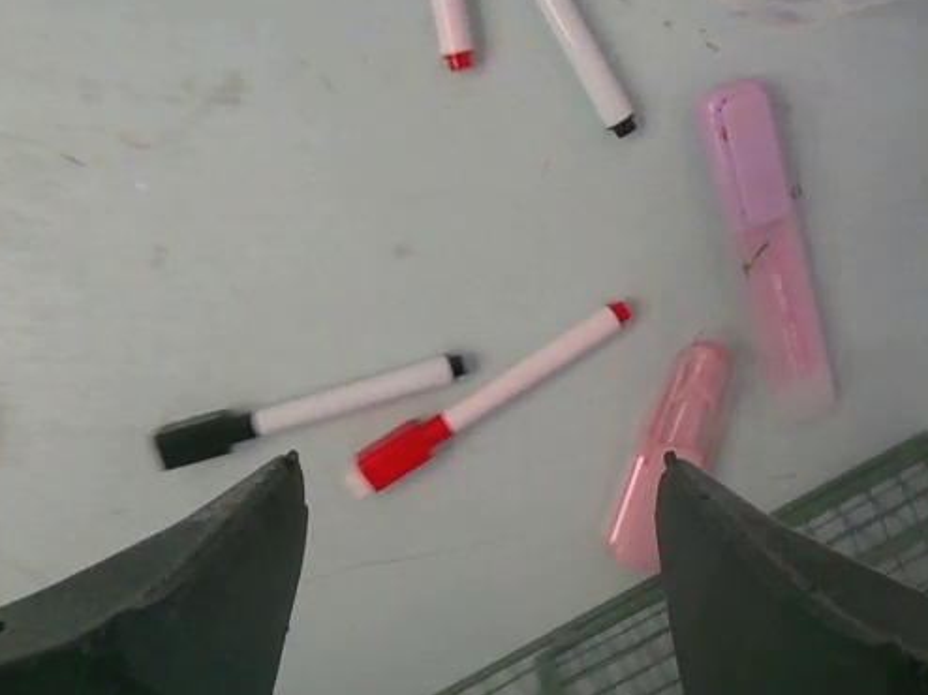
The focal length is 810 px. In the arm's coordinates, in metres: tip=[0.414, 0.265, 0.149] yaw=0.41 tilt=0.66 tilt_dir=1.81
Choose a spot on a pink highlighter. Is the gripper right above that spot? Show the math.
Pink highlighter: pixel (737, 115)
Where the gripper would land: (429, 337)
Error right in the image ≈ 0.094 m
Error up in the image ≈ 0.071 m
Image right, in the arm's axes = (cos(yaw), sin(yaw)) = (cos(0.41), sin(0.41)) = (0.917, 0.399)
Image up, in the arm's axes = (-sin(yaw), cos(yaw)) = (-0.399, 0.917)
Move = error right × image right + error up × image up = 0.094 × (0.917, 0.399) + 0.071 × (-0.399, 0.917) = (0.058, 0.103) m
Target = tip + move = (0.414, 0.265) + (0.058, 0.103) = (0.472, 0.368) m
Distance to move = √(0.058² + 0.103²) = 0.118 m
Lined up (within 0.02 m)? 0.118 ≥ 0.02, so no
